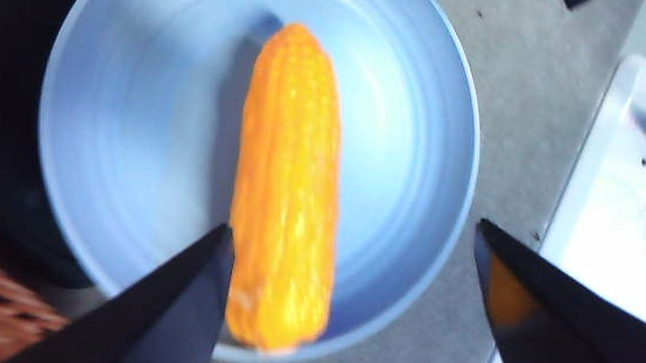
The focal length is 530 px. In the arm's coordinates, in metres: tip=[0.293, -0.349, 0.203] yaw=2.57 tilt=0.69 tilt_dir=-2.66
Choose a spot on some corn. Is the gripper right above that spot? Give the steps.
Corn: pixel (283, 202)
Spot straight below the gripper: (266, 235)
Error right in the picture ≈ 0.007 m
Error up in the picture ≈ 0.013 m
Picture right, in the arm's axes = (cos(yaw), sin(yaw)) = (cos(2.57), sin(2.57)) = (-0.841, 0.541)
Picture up, in the arm's axes = (-sin(yaw), cos(yaw)) = (-0.541, -0.841)
Move = error right * picture right + error up * picture up = 0.007 * (-0.841, 0.541) + 0.013 * (-0.541, -0.841) = (-0.013, -0.007) m
New position = tip + move = (0.293, -0.349) + (-0.013, -0.007) = (0.280, -0.356) m
Length of the move = sqrt((-0.013)^2 + (-0.007)^2) = 0.015 m
Lined up (within 0.02 m)? 0.015 < 0.02, so yes
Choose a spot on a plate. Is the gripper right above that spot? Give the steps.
Plate: pixel (138, 62)
Spot straight below the gripper: (266, 235)
Error right in the picture ≈ -0.053 m
Error up in the picture ≈ 0.079 m
Picture right, in the arm's axes = (cos(yaw), sin(yaw)) = (cos(2.57), sin(2.57)) = (-0.841, 0.541)
Picture up, in the arm's axes = (-sin(yaw), cos(yaw)) = (-0.541, -0.841)
Move = error right * picture right + error up * picture up = -0.053 * (-0.841, 0.541) + 0.079 * (-0.541, -0.841) = (0.002, -0.095) m
New position = tip + move = (0.293, -0.349) + (0.002, -0.095) = (0.295, -0.444) m
Length of the move = sqrt(0.002^2 + (-0.095)^2) = 0.095 m
Lined up (within 0.02 m)? 0.095 >= 0.02, so no
